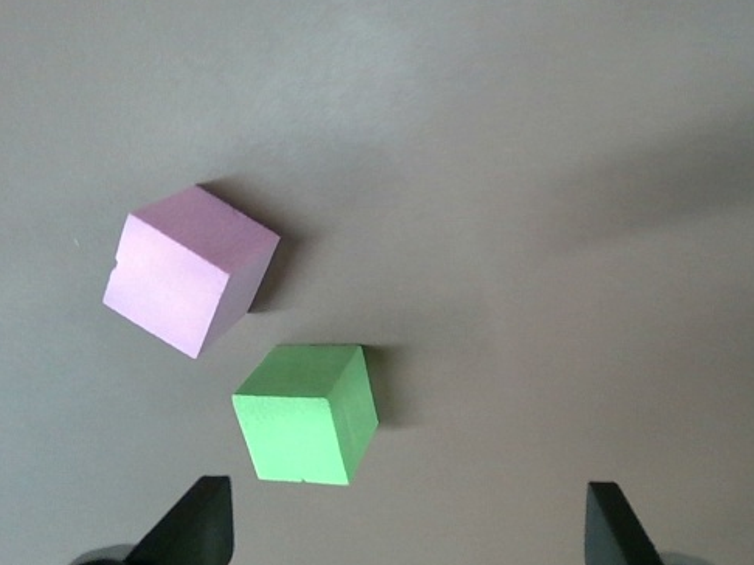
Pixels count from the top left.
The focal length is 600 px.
fingertips to the green cube:
17.6 cm.
